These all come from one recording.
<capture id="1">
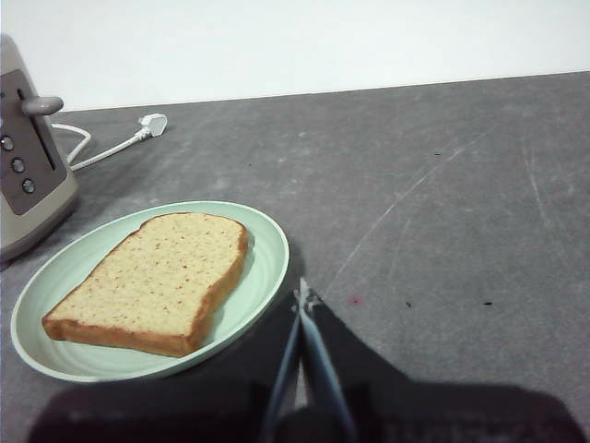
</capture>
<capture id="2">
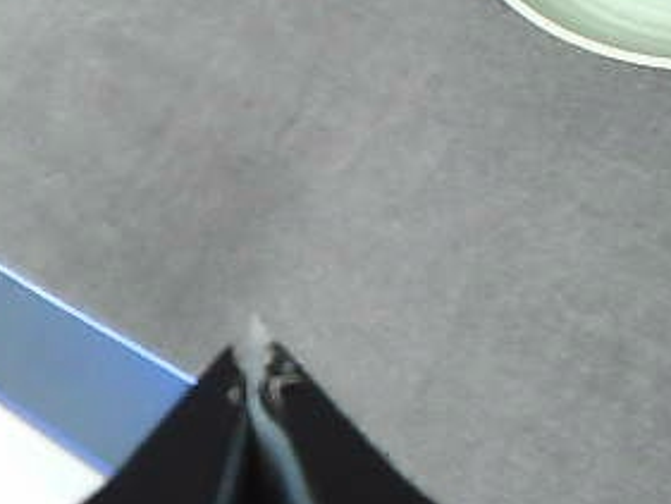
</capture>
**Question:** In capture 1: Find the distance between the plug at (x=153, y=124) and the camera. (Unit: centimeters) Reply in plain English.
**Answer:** Roughly 62.8 cm from the viewpoint.

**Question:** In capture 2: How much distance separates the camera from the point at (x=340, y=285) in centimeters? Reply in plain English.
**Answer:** 39.0 cm, roughly.

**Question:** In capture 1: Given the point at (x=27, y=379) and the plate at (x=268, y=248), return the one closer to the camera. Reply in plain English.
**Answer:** the point at (x=27, y=379)

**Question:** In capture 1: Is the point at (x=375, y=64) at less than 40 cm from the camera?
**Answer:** No

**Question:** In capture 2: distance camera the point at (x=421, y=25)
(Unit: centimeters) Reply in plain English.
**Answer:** Approximately 40.7 cm.

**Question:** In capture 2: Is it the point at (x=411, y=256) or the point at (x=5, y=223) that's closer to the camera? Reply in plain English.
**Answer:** The point at (x=411, y=256), I think.

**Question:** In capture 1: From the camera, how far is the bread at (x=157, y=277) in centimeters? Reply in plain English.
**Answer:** It's 31.2 cm away.

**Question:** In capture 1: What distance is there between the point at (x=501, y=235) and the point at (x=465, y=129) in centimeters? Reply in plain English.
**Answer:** Straight line: 23.0 cm.

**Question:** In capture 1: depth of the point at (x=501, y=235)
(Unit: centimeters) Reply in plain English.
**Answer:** 34.1 cm.

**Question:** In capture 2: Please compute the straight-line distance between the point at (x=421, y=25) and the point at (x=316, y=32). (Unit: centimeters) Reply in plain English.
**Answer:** Close to 4.3 cm.

